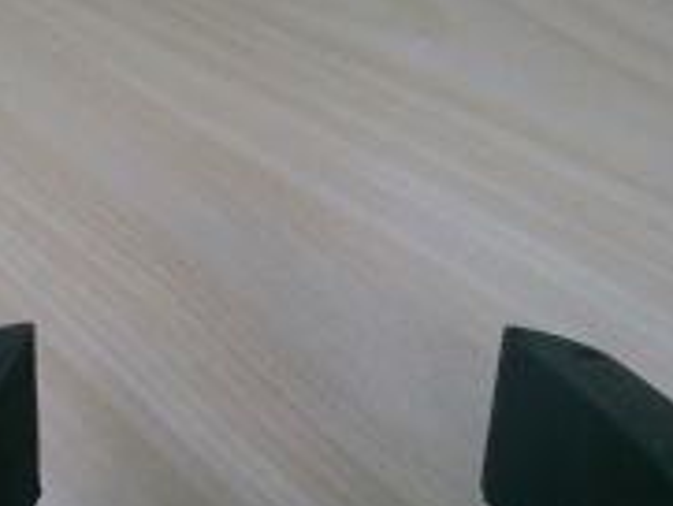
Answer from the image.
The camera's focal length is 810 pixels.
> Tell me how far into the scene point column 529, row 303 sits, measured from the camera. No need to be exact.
around 14 centimetres
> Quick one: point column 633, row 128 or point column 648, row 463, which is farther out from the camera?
point column 633, row 128
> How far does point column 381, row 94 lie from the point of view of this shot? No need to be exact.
around 17 centimetres
